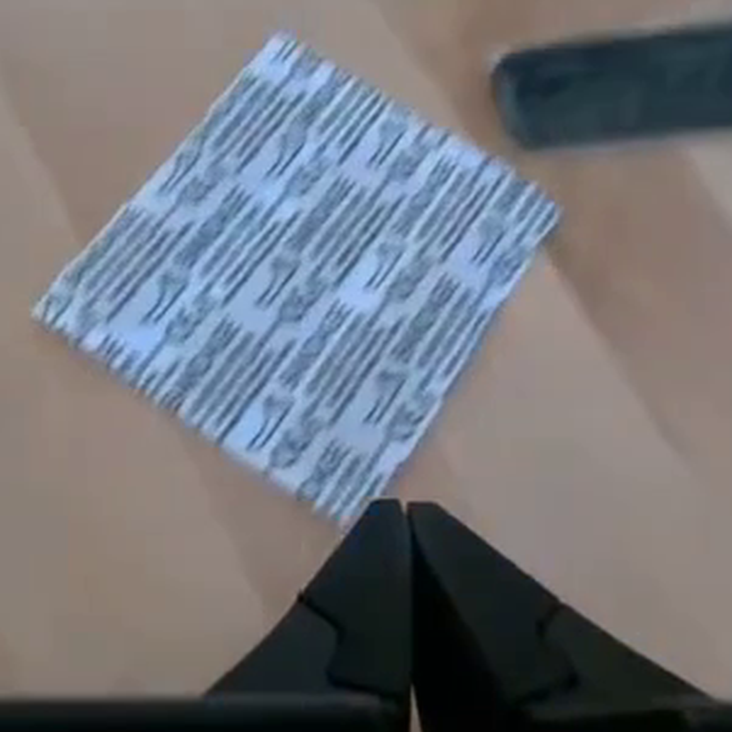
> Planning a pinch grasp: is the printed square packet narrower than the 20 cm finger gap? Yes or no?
Yes.
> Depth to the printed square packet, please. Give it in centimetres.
17.2 cm.
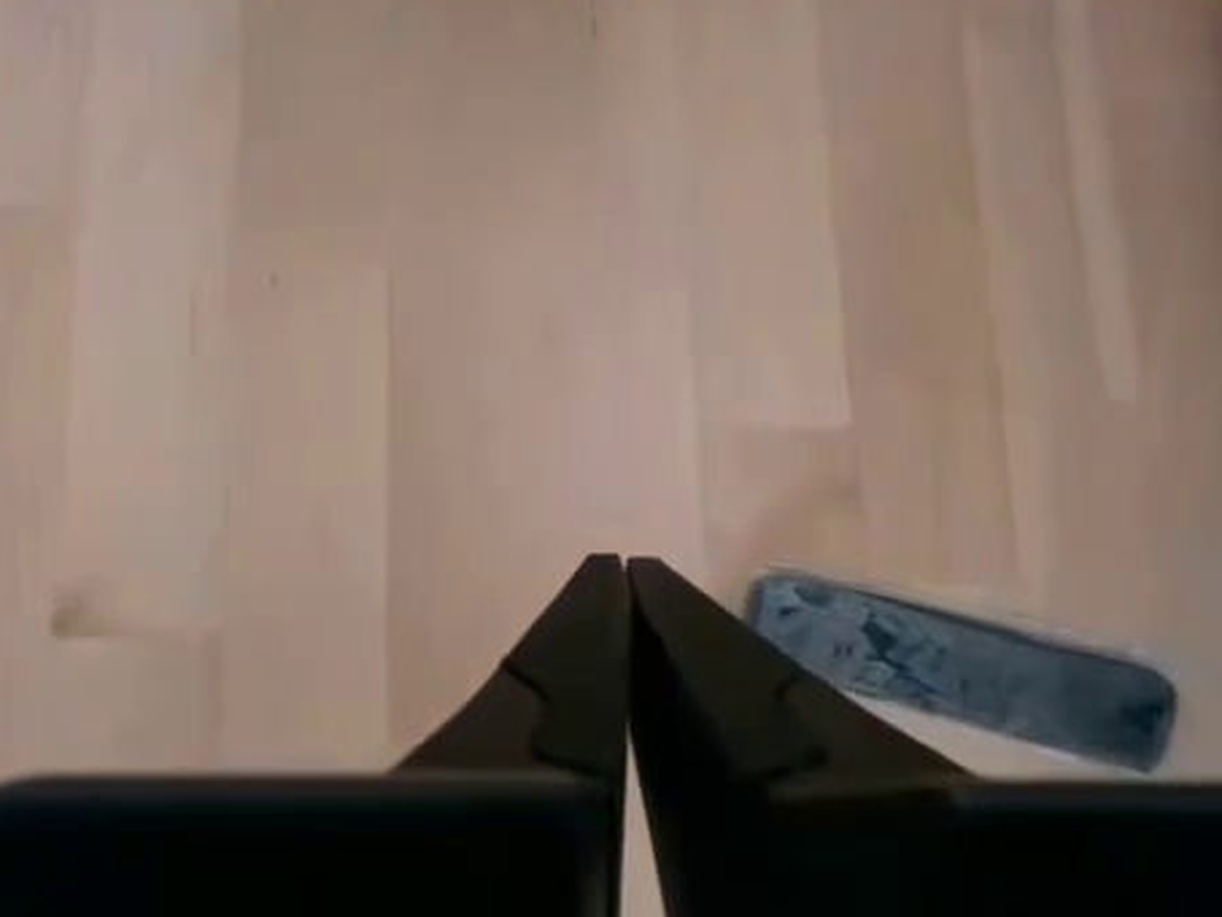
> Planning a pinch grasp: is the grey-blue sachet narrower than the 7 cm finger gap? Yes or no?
Yes.
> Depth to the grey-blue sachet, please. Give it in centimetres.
25.3 cm.
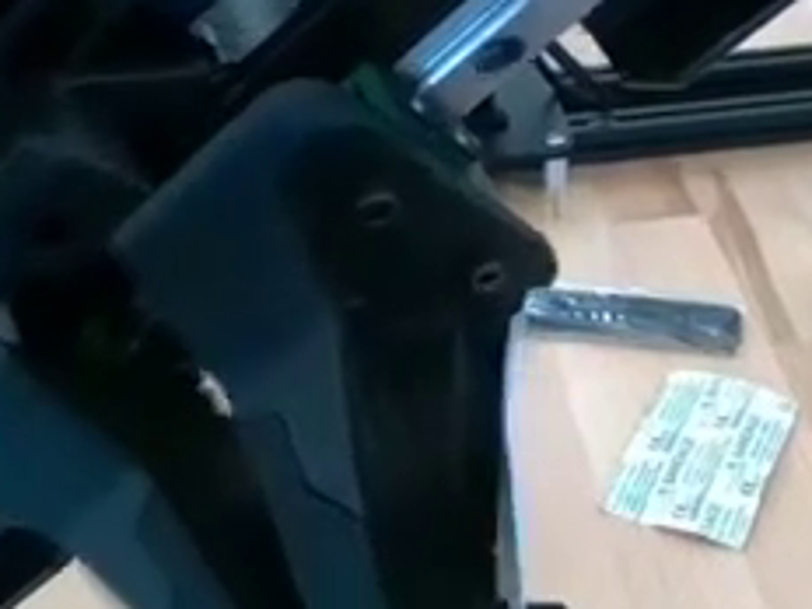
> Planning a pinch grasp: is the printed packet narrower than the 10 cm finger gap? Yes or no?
Yes.
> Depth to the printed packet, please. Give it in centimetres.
45.1 cm.
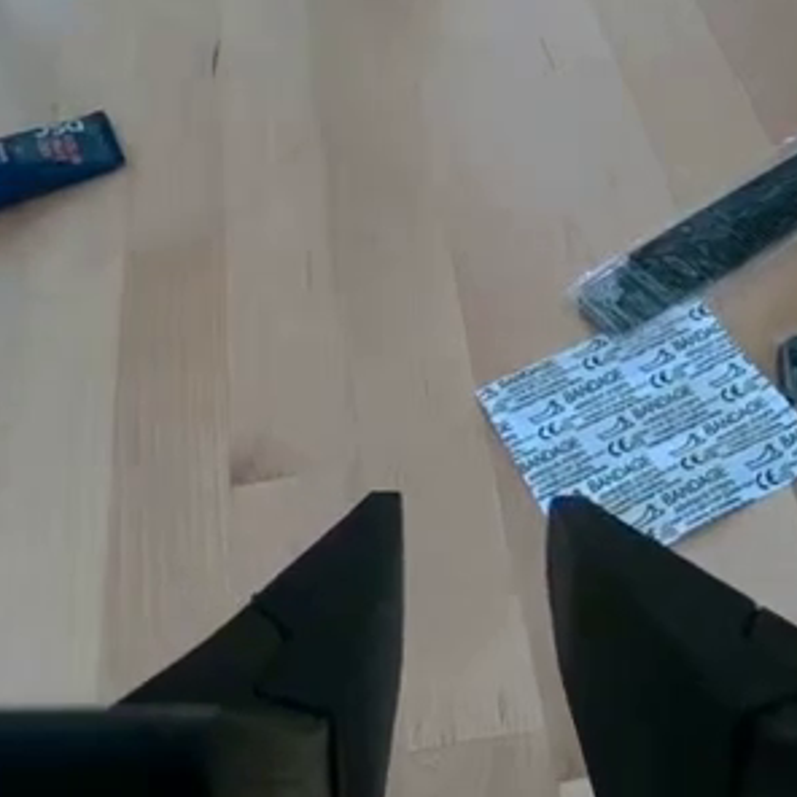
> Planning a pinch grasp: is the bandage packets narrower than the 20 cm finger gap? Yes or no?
Yes.
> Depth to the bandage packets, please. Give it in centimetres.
30.1 cm.
